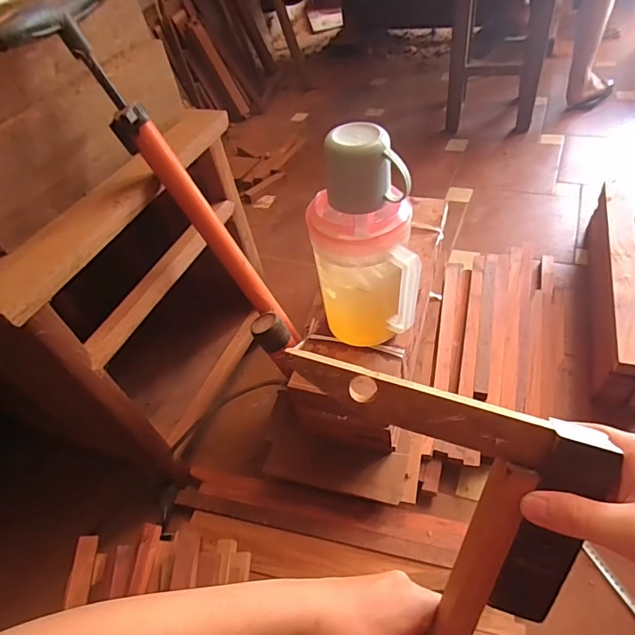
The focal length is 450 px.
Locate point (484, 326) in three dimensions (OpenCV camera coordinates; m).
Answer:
(0.356, 0.023, 0.932)

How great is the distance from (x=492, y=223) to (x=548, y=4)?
0.723 m

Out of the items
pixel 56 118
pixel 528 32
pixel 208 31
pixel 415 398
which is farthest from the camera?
pixel 208 31

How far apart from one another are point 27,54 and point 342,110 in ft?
5.324

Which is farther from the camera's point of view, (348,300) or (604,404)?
(604,404)

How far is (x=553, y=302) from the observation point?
999 mm

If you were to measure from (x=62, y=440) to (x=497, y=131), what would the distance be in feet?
5.894

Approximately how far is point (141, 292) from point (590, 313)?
90.6cm

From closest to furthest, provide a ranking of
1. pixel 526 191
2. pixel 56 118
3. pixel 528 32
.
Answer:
pixel 56 118 < pixel 526 191 < pixel 528 32

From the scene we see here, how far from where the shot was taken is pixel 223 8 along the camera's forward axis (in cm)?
207.6

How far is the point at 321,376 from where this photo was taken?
0.281m

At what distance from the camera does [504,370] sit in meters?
0.857

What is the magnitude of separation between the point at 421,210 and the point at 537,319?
0.349 meters

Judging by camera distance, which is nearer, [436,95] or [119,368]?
[119,368]

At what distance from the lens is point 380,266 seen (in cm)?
60.9

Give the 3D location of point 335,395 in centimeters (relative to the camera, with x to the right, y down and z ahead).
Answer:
(1.2, 5.0, 28.1)

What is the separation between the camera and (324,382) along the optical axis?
281 millimetres

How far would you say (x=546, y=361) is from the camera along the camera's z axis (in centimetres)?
87.9

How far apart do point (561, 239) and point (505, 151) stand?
50.8 centimetres

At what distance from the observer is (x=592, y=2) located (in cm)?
152.2

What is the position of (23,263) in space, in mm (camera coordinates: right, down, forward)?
(-326, -57, 522)

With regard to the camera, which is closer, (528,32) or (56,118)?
(56,118)

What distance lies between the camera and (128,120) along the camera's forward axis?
1.926ft
